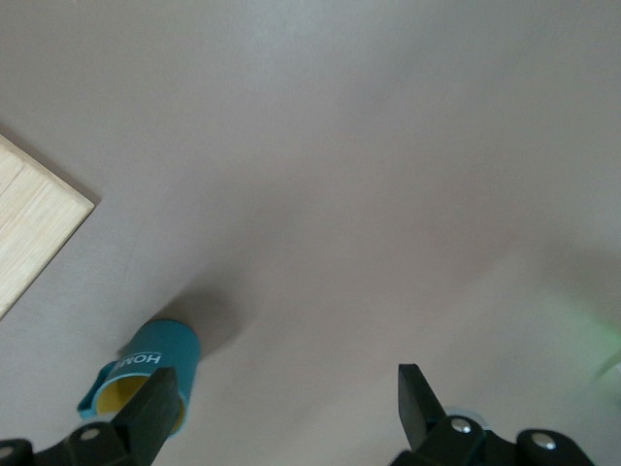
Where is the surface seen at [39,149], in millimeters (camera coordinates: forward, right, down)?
(342, -251, -79)

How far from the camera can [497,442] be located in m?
0.10

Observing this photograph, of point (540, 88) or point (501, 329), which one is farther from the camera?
point (501, 329)

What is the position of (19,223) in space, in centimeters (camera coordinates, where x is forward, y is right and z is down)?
(34.8, -27.4, -1.0)

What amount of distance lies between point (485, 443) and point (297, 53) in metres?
0.34

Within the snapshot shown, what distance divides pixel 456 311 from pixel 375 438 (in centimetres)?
21.2

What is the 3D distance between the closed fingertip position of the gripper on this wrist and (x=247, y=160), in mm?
252

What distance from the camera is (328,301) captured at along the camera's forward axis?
43.4cm

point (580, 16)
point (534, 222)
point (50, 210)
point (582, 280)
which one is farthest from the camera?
point (582, 280)

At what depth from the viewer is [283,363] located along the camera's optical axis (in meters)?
0.45

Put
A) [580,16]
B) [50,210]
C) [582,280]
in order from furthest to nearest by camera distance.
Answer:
[582,280] > [580,16] > [50,210]

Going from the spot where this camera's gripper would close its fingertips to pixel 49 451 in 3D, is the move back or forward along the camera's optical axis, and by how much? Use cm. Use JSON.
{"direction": "back", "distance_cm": 6.0}

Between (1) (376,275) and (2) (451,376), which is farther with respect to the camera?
(2) (451,376)

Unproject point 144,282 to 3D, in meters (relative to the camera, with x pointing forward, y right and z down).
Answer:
(0.396, -0.179, 0.050)

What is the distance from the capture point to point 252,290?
41.7cm

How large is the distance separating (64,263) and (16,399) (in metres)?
0.18

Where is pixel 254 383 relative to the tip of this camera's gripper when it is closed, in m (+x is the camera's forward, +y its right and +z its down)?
(0.292, -0.060, 0.122)

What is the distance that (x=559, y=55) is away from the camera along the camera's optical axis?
382 millimetres

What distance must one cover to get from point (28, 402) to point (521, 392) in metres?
0.62

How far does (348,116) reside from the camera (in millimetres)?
372

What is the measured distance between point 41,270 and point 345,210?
1.037ft

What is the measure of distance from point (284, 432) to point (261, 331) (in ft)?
0.51

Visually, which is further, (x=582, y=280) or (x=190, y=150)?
(x=582, y=280)

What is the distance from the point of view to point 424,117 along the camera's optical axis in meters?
0.38

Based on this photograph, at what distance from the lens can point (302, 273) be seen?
16.47 inches

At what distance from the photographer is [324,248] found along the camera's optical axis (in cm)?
41.2

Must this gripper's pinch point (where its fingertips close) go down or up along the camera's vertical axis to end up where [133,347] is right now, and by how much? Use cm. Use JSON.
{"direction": "down", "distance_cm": 5.2}
